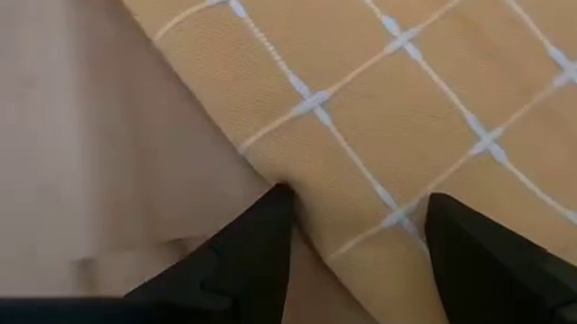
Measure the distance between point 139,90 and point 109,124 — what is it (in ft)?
0.035

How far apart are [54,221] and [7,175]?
0.015m

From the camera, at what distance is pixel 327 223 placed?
4.10 inches

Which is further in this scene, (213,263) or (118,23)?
(118,23)

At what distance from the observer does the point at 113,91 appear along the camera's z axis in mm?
107

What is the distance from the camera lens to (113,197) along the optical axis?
10.4cm

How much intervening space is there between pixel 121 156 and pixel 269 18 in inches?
1.94

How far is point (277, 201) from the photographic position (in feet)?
0.314

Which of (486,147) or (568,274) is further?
(486,147)

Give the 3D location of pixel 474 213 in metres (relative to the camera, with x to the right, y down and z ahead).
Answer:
(0.039, 0.011, 0.089)

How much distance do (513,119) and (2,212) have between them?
4.92 inches

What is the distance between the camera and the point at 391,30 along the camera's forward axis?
111mm

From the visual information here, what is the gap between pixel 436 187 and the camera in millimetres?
106

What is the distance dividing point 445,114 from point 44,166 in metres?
0.097

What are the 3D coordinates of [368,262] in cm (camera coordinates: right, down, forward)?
(1.9, 2.4, 10.4)

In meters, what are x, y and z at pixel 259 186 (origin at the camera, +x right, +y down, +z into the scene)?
(-0.007, 0.006, 0.106)

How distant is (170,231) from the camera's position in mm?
104

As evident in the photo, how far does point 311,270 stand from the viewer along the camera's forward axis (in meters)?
0.105

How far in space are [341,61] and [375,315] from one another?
62 mm

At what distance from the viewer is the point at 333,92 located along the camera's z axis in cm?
10.7
